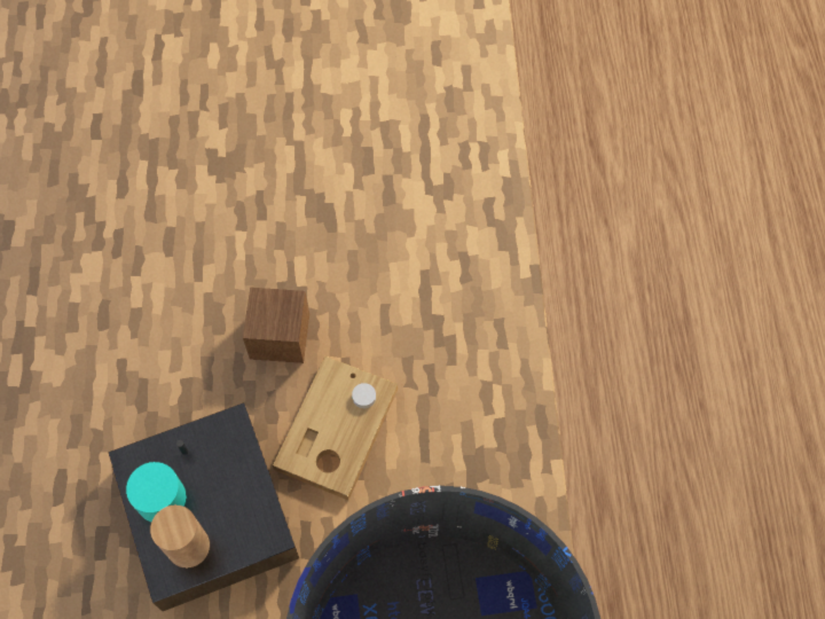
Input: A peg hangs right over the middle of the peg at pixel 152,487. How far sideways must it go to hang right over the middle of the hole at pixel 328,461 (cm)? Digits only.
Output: 15
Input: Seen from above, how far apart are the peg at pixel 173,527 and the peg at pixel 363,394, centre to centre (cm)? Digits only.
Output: 21
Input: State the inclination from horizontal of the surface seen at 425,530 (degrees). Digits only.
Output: 88
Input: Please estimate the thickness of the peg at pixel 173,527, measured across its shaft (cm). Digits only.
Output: 4
